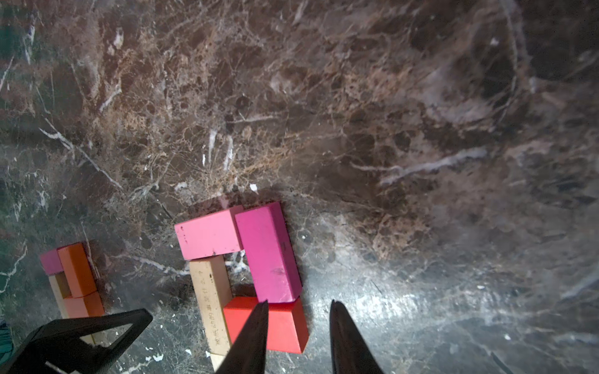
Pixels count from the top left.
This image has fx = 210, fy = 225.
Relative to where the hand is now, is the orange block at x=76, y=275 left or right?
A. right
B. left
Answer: B
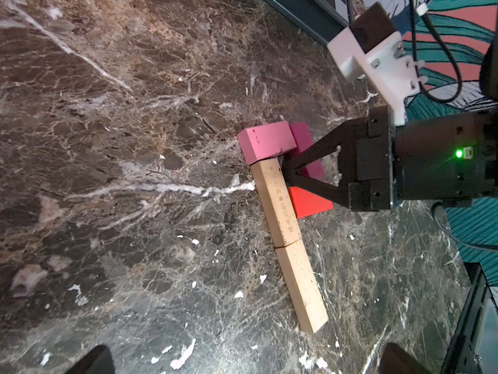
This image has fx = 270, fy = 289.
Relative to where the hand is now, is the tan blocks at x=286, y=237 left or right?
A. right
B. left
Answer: A
